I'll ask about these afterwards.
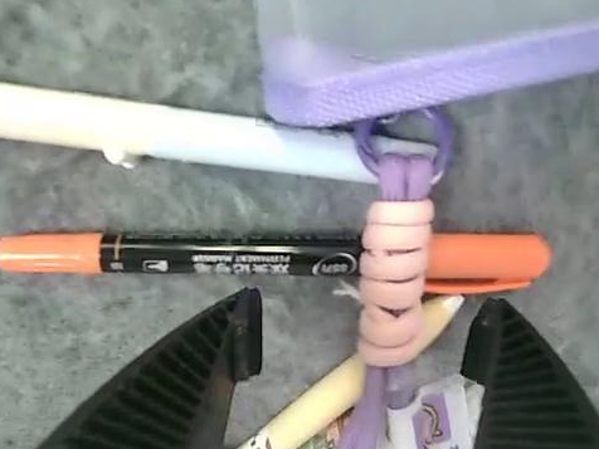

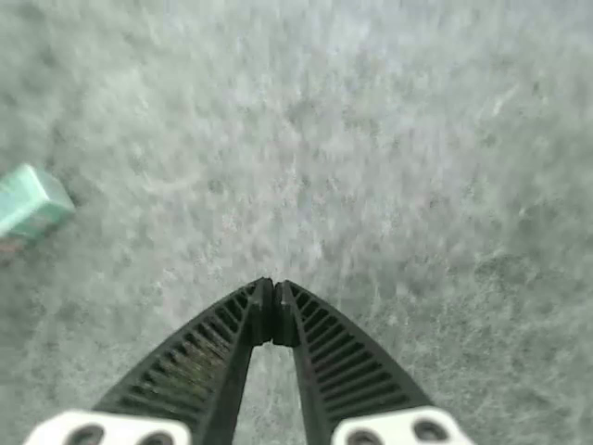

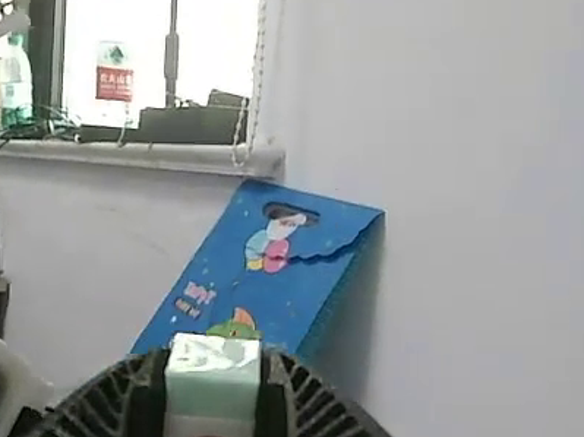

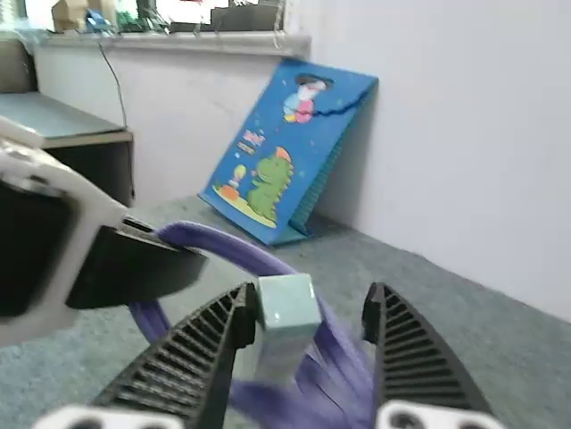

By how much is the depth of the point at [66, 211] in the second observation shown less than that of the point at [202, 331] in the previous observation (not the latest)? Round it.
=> 47 cm.
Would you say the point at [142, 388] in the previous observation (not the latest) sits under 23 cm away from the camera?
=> Yes.
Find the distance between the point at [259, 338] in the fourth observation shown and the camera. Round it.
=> 12 cm.
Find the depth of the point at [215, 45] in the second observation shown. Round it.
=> 17 cm.
